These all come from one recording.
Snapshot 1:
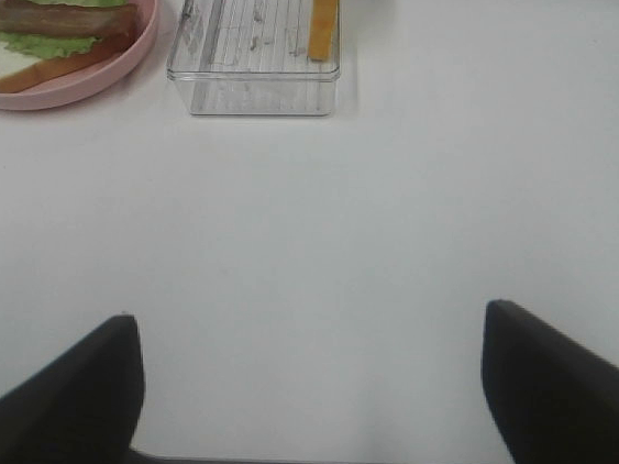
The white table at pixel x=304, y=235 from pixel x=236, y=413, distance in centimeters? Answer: 12.4 cm.
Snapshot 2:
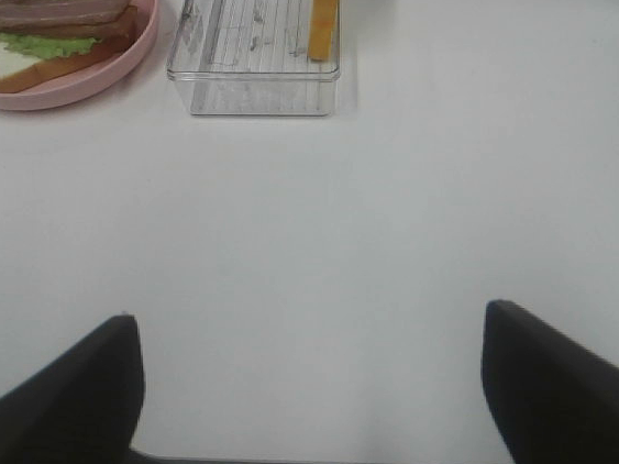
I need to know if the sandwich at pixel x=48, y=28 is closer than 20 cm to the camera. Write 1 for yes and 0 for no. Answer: 0
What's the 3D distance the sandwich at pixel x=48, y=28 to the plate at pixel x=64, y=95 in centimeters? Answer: 6.7 cm.
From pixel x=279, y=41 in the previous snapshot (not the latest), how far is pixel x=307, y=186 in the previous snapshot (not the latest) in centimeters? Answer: 16.7 cm.
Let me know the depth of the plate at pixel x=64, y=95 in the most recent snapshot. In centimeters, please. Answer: 43.5 cm.
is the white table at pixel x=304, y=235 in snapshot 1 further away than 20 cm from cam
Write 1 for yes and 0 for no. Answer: 1
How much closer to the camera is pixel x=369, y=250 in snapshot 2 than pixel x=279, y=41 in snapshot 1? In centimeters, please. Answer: 11.8 cm.
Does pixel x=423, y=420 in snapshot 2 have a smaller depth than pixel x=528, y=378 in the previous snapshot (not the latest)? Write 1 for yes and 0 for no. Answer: 0
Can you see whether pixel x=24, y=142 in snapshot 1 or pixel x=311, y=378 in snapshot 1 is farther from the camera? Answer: Pixel x=24, y=142 in snapshot 1.
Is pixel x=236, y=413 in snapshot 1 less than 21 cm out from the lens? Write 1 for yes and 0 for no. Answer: 0
